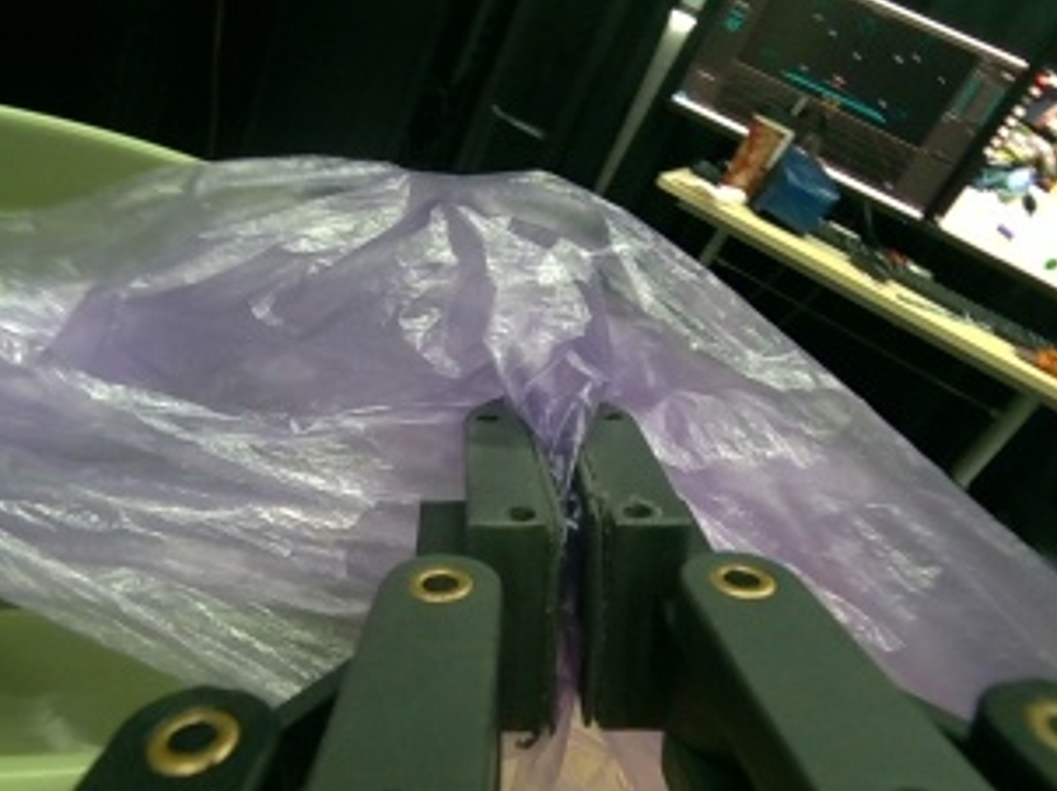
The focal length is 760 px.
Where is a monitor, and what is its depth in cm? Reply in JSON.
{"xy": [813, 47], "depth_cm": 160.7}
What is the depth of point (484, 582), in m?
0.069
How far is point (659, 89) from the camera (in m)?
1.897
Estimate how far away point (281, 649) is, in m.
0.107
